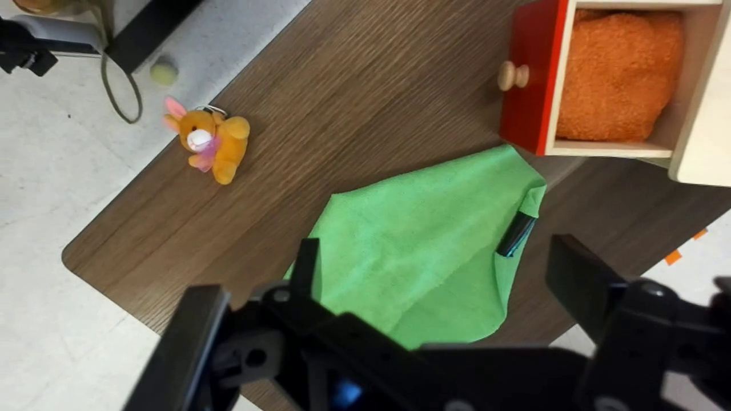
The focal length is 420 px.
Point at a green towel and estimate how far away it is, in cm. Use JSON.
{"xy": [409, 232], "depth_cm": 43.0}
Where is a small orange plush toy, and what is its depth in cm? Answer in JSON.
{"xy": [214, 135], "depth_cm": 35.2}
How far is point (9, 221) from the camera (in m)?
1.132
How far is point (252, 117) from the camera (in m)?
0.378
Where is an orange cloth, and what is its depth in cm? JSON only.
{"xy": [625, 50], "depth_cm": 33.4}
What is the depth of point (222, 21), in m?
0.984
